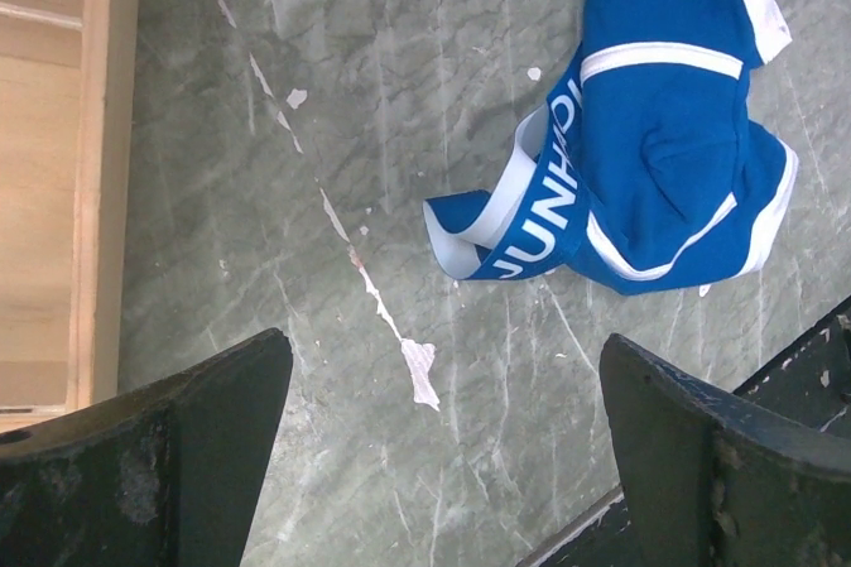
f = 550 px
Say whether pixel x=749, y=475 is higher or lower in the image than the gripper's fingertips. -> lower
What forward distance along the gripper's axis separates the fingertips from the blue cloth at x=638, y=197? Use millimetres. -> 113 millimetres
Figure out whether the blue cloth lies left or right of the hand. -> right
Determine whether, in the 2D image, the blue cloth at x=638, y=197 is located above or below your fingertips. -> above
